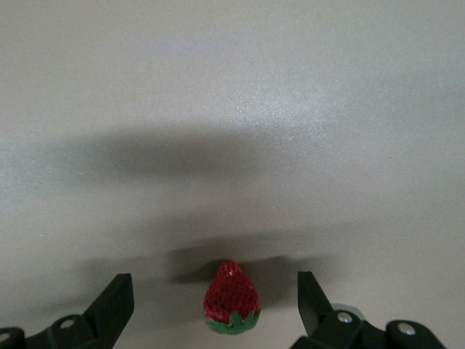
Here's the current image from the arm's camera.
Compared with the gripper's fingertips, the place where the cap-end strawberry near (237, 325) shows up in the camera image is lower.
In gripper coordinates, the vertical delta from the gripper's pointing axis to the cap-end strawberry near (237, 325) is 16 millimeters down.
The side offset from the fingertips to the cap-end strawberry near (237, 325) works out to 12 millimeters right.
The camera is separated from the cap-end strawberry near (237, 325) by 146 millimeters.
